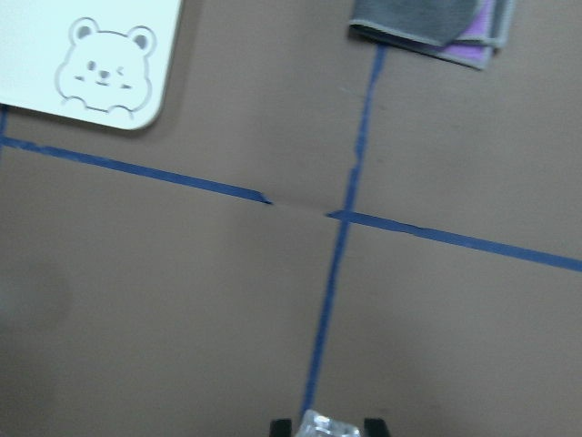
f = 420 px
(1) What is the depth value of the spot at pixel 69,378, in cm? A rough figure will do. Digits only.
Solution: 45
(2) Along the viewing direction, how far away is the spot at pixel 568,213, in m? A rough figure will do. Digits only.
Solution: 0.37
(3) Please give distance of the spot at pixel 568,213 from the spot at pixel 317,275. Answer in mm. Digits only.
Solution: 229
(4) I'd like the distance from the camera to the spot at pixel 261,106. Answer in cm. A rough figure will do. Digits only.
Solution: 42
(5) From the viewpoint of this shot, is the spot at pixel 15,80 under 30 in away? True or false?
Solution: true
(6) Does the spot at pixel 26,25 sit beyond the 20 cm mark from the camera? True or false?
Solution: true
